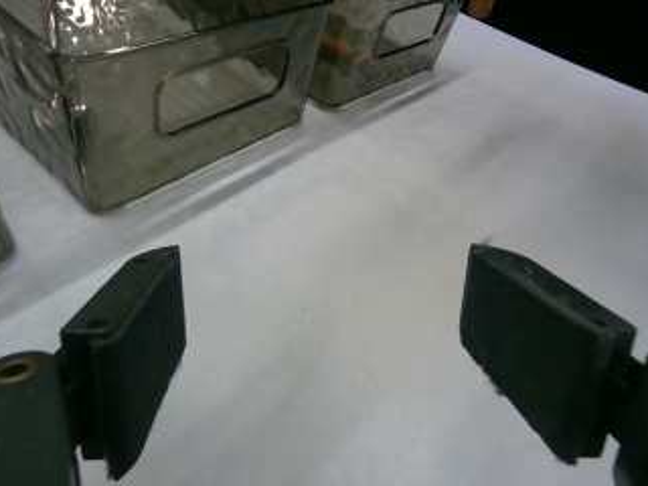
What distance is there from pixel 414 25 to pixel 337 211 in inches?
6.68

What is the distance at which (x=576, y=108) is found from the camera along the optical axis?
15.89 inches

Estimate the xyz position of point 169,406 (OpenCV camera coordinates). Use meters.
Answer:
(-0.054, 0.057, 0.148)

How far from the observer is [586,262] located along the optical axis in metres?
0.257

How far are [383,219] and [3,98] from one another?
0.654 ft

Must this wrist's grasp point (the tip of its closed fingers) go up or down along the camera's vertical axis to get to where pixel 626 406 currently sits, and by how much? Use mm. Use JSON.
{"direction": "down", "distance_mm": 17}

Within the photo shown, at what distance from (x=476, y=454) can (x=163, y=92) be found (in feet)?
0.621

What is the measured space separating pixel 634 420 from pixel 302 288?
0.466 ft

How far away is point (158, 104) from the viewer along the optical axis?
18.5cm

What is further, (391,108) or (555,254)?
(391,108)

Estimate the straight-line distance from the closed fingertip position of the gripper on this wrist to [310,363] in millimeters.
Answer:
72

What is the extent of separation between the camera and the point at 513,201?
0.282m

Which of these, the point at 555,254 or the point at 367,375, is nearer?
the point at 367,375

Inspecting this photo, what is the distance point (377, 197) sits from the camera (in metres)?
0.253

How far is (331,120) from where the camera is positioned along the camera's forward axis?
29.7 cm

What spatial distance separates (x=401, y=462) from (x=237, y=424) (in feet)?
0.193

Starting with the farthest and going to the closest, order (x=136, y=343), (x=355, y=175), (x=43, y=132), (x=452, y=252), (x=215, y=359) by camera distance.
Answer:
(x=355, y=175), (x=452, y=252), (x=43, y=132), (x=215, y=359), (x=136, y=343)

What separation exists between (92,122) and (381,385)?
0.152 meters

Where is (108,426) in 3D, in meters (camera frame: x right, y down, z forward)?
(-0.034, 0.029, 0.066)

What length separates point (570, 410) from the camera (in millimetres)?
74

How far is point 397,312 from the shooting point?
0.659 ft

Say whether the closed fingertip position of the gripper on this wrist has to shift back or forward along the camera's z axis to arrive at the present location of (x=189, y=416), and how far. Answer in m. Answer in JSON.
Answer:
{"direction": "forward", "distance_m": 0.034}

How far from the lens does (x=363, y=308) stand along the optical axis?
19.7 cm

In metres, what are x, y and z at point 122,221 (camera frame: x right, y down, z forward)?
(-0.094, -0.010, 0.198)

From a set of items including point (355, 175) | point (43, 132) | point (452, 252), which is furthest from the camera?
point (355, 175)

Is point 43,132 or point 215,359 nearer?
point 215,359

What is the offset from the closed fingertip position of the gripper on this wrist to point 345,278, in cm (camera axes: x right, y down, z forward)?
(0.9, 0.9, 9.3)
